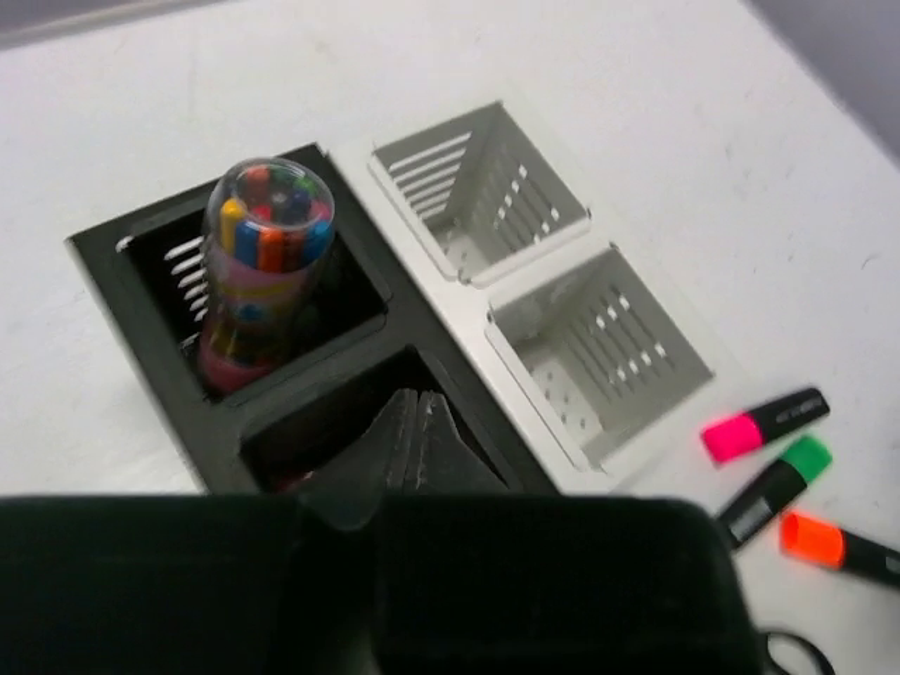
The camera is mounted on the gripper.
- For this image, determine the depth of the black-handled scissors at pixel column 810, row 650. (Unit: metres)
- 0.337 metres
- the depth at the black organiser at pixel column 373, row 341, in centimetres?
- 21.5 centimetres
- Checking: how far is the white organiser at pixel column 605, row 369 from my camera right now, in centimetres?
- 31.1 centimetres
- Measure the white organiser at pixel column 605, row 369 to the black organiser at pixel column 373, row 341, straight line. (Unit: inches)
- 6.0 inches
